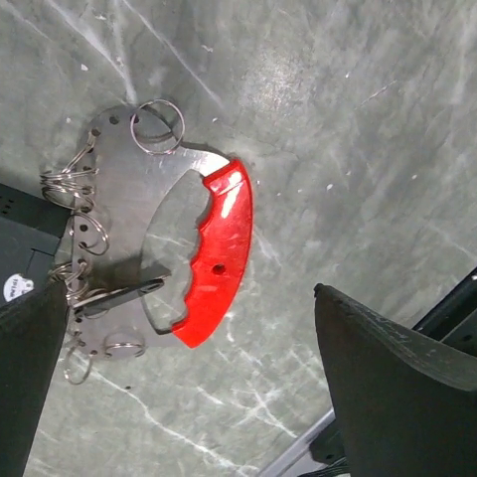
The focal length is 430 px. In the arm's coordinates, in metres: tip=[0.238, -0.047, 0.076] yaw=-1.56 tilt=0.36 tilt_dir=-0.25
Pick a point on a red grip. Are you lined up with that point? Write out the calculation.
Red grip: pixel (218, 263)
Spot straight below the gripper: (180, 203)
Error right in the image ≈ 0.019 m
Error up in the image ≈ -0.035 m
Image right, in the arm's axes = (cos(yaw), sin(yaw)) = (cos(-1.56), sin(-1.56)) = (0.011, -1.000)
Image up, in the arm's axes = (-sin(yaw), cos(yaw)) = (1.000, 0.011)
Move = error right · image right + error up · image up = 0.019 · (0.011, -1.000) + (-0.035) · (1.000, 0.011) = (-0.035, -0.019) m
New position = tip + move = (0.238, -0.047) + (-0.035, -0.019) = (0.203, -0.066) m
Length of the move = √((-0.035)² + (-0.019)²) = 0.040 m
Lined up (within 0.02 m)? 0.040 ≥ 0.02, so no
